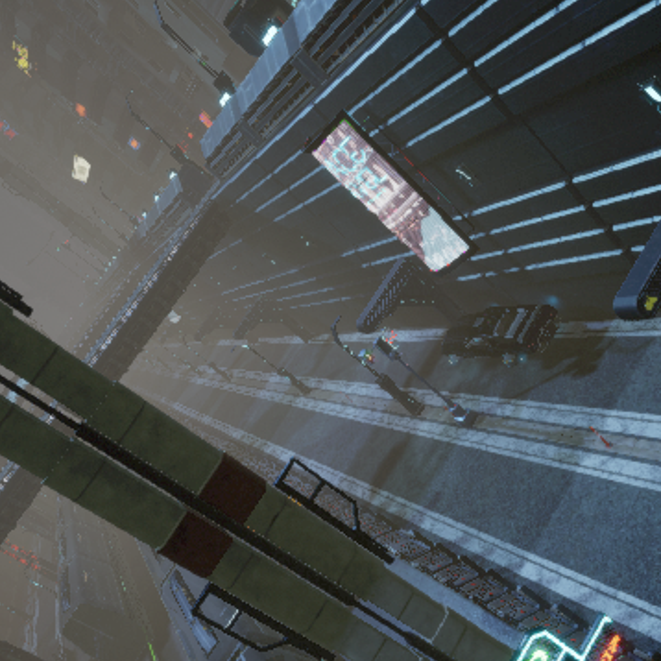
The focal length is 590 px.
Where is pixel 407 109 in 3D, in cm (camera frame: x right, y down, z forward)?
(211, -624, 1825)

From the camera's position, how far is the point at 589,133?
15.7 m

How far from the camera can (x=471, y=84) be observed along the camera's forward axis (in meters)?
16.1

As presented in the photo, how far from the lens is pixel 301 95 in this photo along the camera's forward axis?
21.2m

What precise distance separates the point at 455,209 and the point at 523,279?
3.60m

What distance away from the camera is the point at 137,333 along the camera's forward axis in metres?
30.2

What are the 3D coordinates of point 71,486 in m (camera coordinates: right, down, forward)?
(-4.51, 2.72, 9.64)

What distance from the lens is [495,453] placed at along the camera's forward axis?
2102 centimetres

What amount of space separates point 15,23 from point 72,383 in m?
54.0

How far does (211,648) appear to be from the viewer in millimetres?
16629

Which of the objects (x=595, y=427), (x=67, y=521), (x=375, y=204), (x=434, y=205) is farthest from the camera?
(x=67, y=521)

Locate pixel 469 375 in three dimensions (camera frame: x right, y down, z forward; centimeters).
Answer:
(574, 204, 2534)

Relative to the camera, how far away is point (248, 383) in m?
48.0

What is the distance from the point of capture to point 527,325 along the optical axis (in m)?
21.5

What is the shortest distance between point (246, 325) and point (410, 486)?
821 inches

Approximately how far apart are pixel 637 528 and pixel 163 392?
64.4m

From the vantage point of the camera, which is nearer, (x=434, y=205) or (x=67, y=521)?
(x=434, y=205)

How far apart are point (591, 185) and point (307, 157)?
10567 millimetres

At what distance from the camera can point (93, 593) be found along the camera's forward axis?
3267 cm

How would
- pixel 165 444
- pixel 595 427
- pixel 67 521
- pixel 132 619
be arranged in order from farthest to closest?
pixel 67 521
pixel 132 619
pixel 595 427
pixel 165 444

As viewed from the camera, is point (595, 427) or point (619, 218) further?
point (595, 427)

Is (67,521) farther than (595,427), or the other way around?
(67,521)

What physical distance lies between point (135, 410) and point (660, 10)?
1212cm
